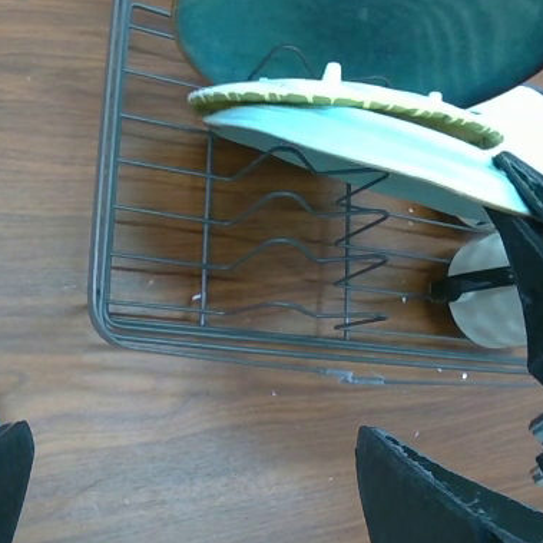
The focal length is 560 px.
Q: sideways move needed to align with the dish rack at (x=99, y=208)? (in cm)
A: Left 6.9 cm
